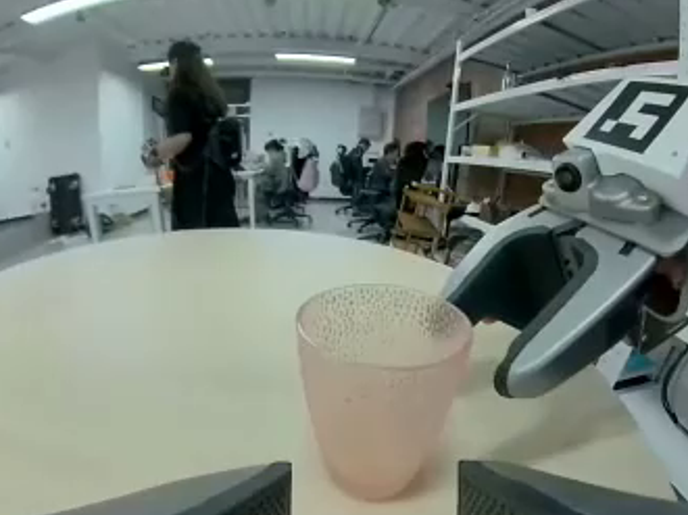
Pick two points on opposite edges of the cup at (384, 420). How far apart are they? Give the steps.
Real size ≈ 12.0 cm
Edge pixels: (384, 284), (384, 499)
Size in the image = 499 − 284 = 215 px
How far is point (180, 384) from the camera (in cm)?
23.5
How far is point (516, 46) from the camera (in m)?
1.745
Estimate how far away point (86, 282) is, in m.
0.399
